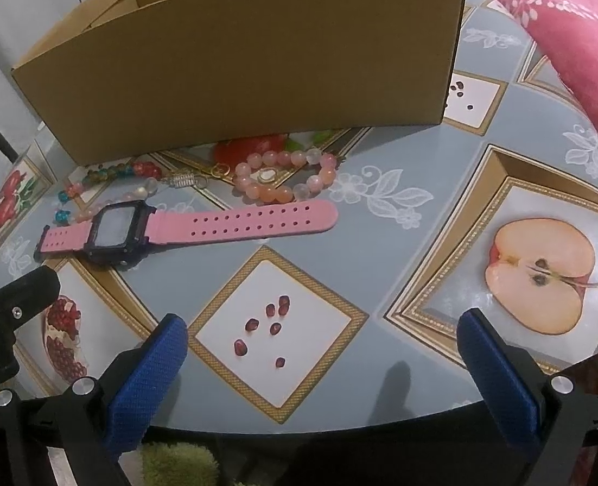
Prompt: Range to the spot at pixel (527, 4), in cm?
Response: Estimated at 26.2 centimetres.

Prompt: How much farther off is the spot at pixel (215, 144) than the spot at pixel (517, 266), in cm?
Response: Roughly 8.4 centimetres.

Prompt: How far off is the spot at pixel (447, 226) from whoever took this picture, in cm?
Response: Roughly 16.9 centimetres from the viewpoint.

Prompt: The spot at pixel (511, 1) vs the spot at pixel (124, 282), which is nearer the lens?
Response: The spot at pixel (124, 282) is nearer the lens.

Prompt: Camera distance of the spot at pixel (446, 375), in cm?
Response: That's 13.4 centimetres.

